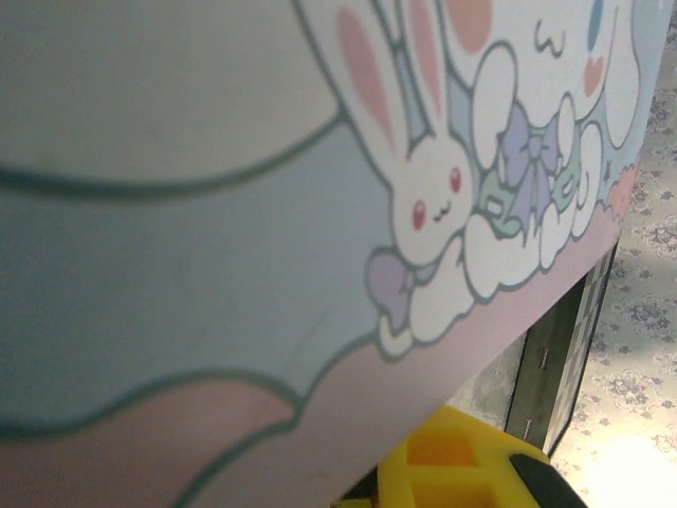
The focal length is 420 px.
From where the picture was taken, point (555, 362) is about 41.3 centimetres away.
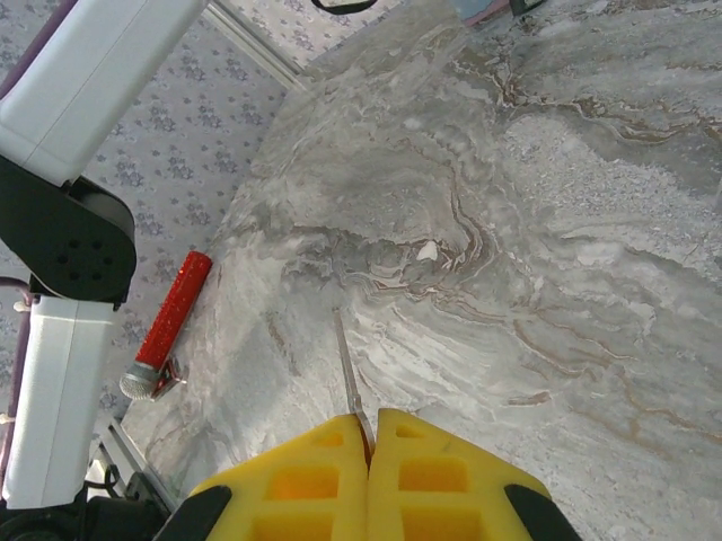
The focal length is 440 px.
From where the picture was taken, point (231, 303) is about 58.7 centimetres away.
